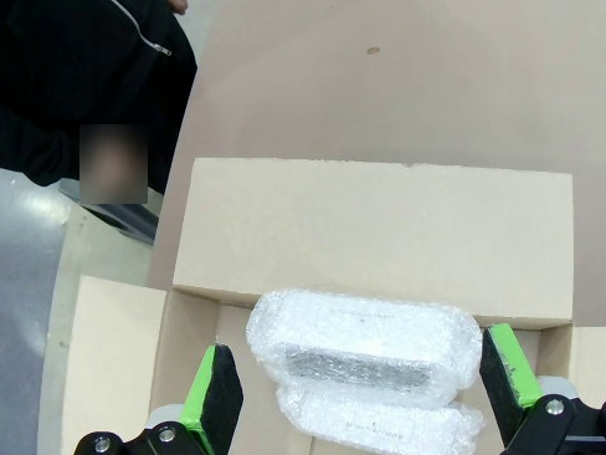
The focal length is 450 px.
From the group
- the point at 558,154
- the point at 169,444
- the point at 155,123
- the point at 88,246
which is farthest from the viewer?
the point at 88,246

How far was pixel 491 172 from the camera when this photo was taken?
0.344 meters

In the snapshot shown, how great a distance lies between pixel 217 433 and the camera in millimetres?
111

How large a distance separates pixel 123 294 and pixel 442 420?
31.2 cm

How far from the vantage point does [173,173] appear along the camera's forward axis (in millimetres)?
553

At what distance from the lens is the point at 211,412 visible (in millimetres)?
111

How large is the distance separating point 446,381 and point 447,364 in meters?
0.020

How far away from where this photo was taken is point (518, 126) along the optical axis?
45.9 cm

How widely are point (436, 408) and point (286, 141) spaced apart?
0.339 m

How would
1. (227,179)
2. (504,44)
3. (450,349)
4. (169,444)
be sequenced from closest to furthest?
1. (169,444)
2. (450,349)
3. (227,179)
4. (504,44)

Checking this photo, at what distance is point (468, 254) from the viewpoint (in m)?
0.335

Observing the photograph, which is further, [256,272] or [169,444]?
[256,272]

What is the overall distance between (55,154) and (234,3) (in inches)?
13.60

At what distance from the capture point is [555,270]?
314 millimetres

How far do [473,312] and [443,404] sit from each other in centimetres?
7.9

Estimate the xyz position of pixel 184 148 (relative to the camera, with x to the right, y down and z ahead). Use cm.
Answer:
(-15.3, -10.0, 55.8)

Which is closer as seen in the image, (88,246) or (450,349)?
(450,349)

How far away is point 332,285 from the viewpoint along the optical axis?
1.174 feet

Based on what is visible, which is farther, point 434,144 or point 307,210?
point 434,144

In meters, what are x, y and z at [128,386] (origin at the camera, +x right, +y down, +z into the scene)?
(-0.165, 0.149, 0.385)

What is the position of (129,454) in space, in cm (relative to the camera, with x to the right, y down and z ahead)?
(-4.1, 5.3, 9.1)

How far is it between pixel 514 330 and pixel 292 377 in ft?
0.735

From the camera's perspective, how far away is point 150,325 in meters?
0.392
